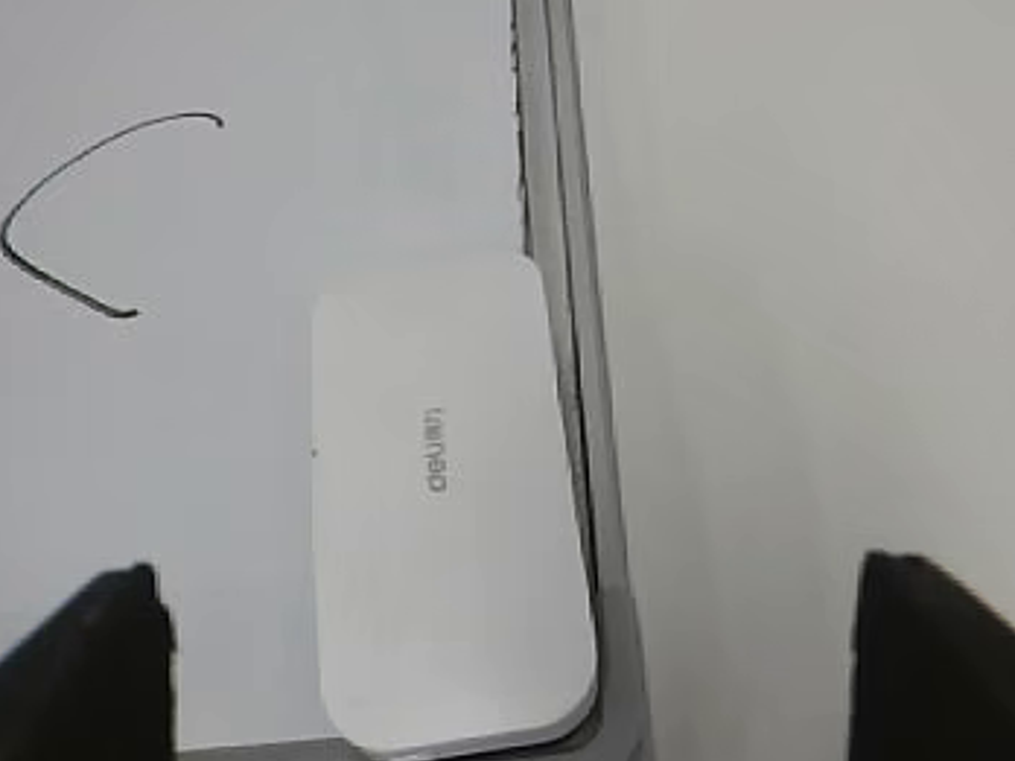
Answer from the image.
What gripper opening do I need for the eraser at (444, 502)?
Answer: 63 mm
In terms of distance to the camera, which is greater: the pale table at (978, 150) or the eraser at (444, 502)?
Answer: The pale table
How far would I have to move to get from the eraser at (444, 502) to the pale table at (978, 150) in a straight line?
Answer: 197 mm
